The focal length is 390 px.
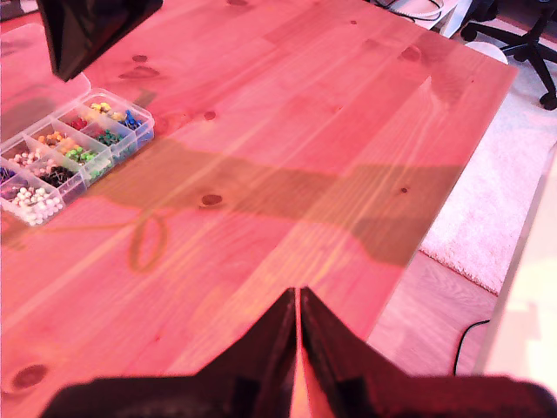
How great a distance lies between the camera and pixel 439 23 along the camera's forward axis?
57.78 inches

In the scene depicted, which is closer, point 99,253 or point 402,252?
point 99,253

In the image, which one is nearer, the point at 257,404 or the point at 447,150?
the point at 257,404

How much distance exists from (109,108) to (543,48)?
220.5cm

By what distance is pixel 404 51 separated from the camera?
0.50 m

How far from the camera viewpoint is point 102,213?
0.28 metres

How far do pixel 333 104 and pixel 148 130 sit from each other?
0.620 ft

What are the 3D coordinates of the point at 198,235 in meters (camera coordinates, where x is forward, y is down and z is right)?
(0.286, 0.016, -0.062)

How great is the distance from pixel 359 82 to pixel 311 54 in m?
0.07

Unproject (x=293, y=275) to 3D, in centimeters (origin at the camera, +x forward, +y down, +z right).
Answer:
(27.6, 4.3, 0.6)

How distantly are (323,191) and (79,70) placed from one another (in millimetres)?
197

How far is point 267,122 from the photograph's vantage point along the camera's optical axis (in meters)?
0.38

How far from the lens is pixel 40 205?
0.27m

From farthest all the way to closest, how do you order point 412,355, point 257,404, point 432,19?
point 432,19 > point 412,355 > point 257,404

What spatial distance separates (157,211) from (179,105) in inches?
4.98

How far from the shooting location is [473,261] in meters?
1.18

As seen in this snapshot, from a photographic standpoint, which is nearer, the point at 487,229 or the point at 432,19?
the point at 487,229

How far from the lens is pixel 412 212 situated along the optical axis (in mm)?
329

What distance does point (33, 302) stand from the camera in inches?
9.38

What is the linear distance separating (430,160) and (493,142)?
1399 millimetres

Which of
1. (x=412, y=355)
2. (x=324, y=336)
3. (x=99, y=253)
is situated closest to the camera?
(x=324, y=336)

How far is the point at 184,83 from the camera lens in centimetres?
39.3

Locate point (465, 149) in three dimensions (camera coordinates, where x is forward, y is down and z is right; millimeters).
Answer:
(394, -64, 180)
